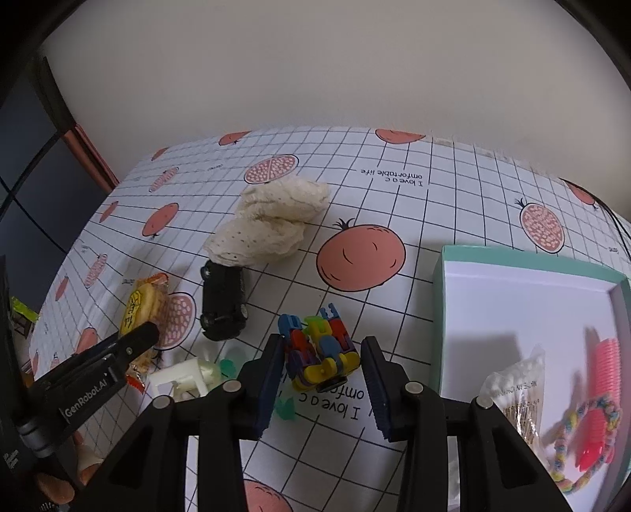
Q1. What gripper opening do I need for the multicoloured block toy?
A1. approximately 1.3 inches

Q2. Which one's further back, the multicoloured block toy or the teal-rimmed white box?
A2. the teal-rimmed white box

